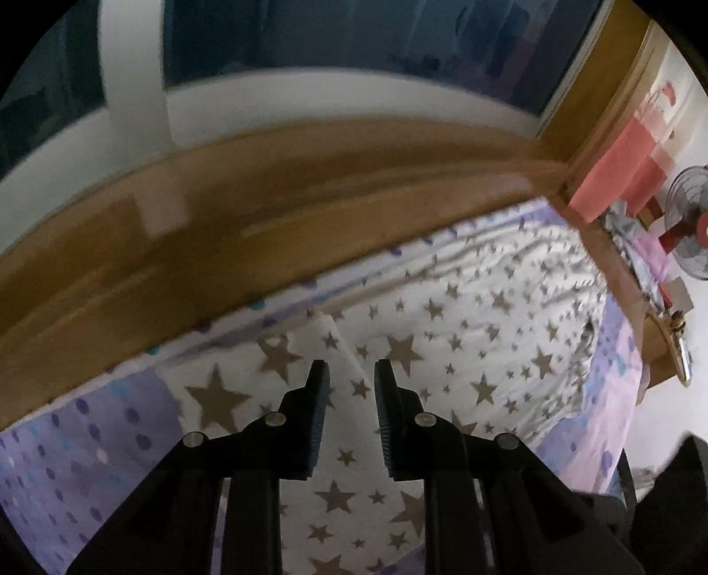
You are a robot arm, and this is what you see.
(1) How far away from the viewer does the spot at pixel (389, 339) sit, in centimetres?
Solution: 19.3
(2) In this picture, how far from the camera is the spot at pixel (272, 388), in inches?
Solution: 6.3
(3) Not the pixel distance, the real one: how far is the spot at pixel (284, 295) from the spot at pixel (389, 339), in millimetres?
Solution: 82
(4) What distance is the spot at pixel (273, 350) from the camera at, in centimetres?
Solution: 17.2
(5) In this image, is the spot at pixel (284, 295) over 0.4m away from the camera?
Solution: nope
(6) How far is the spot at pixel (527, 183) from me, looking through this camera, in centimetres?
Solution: 31.9
